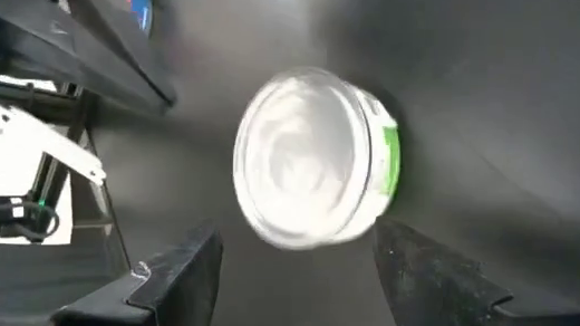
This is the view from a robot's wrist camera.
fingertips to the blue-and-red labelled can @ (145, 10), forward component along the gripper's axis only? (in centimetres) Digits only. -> 31.0
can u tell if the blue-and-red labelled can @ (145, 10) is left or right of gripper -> left
